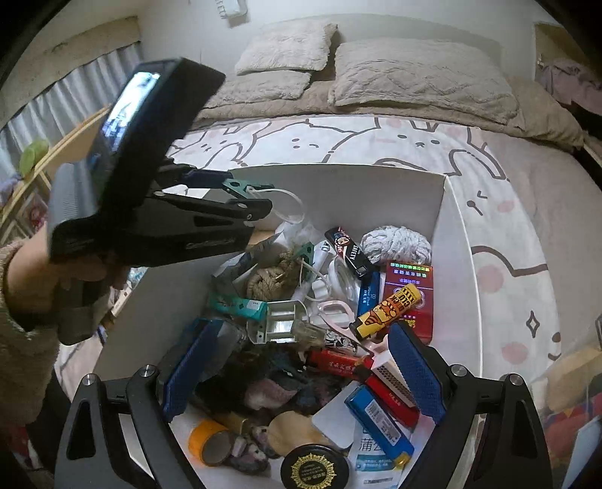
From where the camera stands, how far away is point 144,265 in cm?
9.8

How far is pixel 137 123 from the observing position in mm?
63

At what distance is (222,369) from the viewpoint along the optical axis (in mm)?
189

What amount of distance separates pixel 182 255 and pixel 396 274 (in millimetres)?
208

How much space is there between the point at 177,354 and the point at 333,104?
2.569ft

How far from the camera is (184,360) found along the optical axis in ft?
0.257

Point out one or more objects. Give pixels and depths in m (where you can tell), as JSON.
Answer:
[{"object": "orange tape roll", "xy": [209, 442], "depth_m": 0.127}, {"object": "blue pack", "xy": [376, 421], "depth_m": 0.134}, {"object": "yellow lighter", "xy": [388, 312], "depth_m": 0.201}, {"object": "bunny-print blanket", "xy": [508, 233]}, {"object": "black round tin", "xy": [314, 468]}, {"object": "green clamp", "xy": [245, 187], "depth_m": 0.213}]

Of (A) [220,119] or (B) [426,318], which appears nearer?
(B) [426,318]

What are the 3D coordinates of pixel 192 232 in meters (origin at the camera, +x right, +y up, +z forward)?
(-0.056, 0.014, 0.109)

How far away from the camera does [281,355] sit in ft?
0.606

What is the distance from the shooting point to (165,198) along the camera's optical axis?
11.9 centimetres

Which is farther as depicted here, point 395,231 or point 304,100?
point 304,100

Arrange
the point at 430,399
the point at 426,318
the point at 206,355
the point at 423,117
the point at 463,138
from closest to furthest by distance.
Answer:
the point at 430,399, the point at 206,355, the point at 426,318, the point at 463,138, the point at 423,117

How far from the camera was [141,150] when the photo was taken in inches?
2.84

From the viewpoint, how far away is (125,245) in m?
0.086

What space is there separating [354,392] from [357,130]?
1.923 feet

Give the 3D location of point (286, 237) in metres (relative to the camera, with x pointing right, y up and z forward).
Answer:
(-0.021, 0.027, 0.290)

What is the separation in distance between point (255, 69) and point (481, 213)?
37.38 inches
